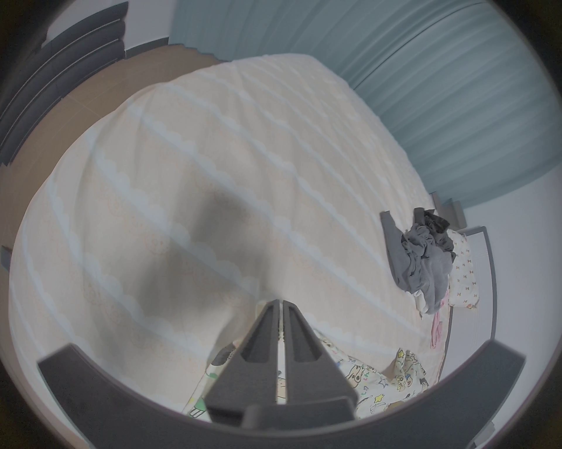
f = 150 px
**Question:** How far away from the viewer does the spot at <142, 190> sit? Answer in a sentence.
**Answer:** The z-distance from the camera to the spot at <142, 190> is 11 centimetres.

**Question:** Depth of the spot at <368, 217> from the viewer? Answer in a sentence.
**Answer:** The spot at <368, 217> is at a depth of 27 centimetres.

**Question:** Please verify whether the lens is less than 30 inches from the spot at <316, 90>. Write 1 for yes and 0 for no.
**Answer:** 1

